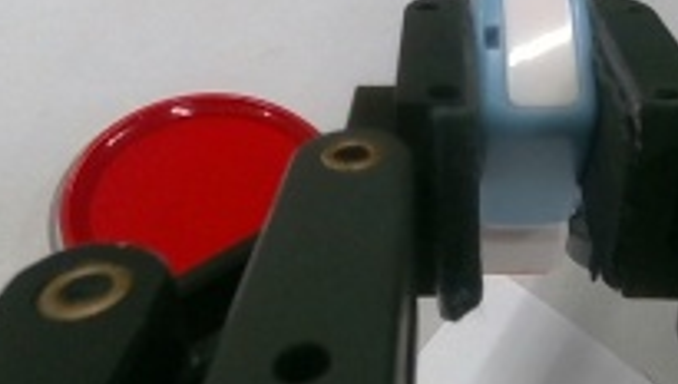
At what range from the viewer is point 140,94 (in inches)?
9.77

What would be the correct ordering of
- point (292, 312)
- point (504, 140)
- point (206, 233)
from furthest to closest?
point (206, 233) → point (504, 140) → point (292, 312)

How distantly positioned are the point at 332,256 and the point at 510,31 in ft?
0.161

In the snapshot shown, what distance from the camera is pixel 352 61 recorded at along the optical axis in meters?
0.266

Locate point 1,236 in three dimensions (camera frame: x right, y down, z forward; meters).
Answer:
(-0.089, 0.011, 0.215)

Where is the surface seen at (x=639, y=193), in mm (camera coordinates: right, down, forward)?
(36, 0, 81)

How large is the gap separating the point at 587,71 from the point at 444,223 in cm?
3.0

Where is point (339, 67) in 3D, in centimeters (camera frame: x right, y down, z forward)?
(0.1, -4.5, 26.3)

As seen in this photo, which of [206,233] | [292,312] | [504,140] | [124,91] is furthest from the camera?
[124,91]

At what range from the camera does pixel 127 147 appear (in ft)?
0.719

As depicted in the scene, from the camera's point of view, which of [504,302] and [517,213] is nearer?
[517,213]

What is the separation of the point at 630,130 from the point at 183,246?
0.474 feet

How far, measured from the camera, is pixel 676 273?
8.6 cm

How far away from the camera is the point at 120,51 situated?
25.9 centimetres

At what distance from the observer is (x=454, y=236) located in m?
0.087

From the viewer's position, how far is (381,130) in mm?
83

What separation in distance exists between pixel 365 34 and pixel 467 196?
0.199 m

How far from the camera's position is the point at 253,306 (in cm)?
6.1

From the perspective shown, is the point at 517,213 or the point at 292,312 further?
the point at 517,213

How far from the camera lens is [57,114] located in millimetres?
240

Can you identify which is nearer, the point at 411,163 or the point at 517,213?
the point at 411,163

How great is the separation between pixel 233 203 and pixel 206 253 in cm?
1.7
